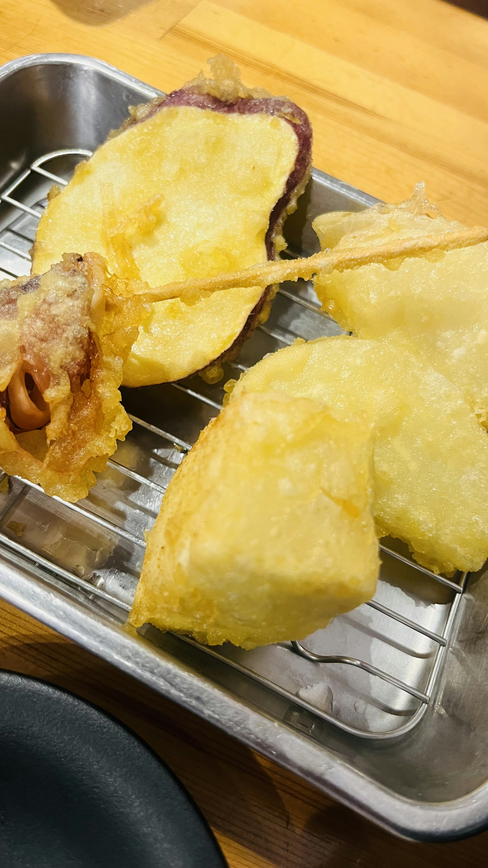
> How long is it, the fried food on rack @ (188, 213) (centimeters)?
about 9.6 cm
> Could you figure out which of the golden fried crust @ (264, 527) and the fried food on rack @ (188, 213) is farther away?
the fried food on rack
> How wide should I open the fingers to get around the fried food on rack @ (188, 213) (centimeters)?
about 6.3 cm
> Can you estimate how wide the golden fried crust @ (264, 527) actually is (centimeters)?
about 6.0 cm
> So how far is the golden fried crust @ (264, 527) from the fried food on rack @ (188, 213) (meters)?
about 0.103 m
